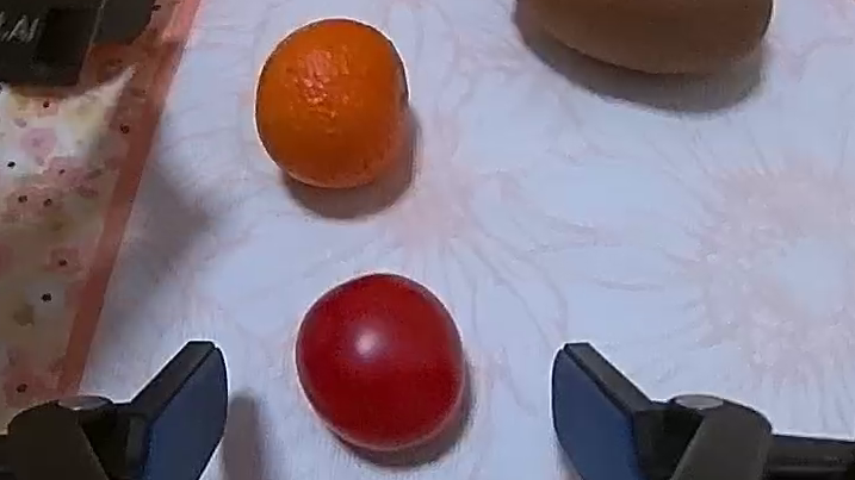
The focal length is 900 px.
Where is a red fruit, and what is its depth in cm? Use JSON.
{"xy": [379, 362], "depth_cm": 15.7}
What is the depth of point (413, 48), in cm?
22.3
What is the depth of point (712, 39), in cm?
19.0
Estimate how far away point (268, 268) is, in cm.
19.4
